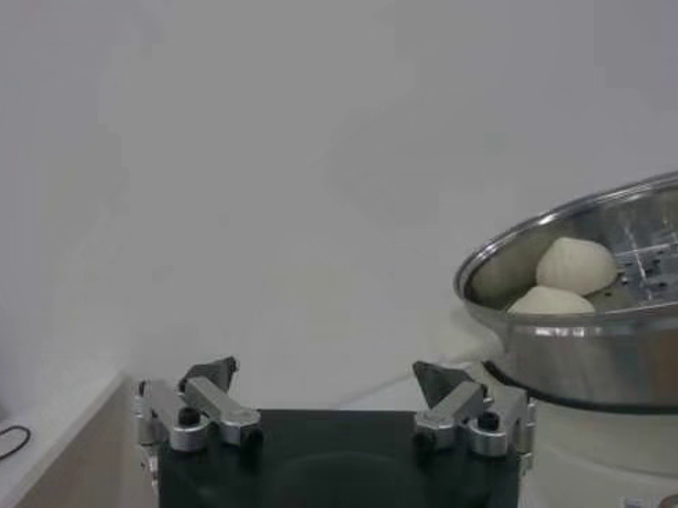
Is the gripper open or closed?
Open
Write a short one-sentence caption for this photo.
A robot gripper beside a metal steamer holding two white buns.
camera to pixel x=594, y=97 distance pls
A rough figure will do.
It's about 27 inches away.
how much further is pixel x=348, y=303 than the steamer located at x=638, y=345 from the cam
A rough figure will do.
I'd say 18 inches.
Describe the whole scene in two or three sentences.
A dark gripper with silver-jointed fingers reaches in from the bottom edge, in front of a plain, pale background. On the right, a shiny metal pan with holes in its base holds two white, bun-like items and sits on a whitish base. Part of a thin dark loop, like a cord, is visible at the left edge.
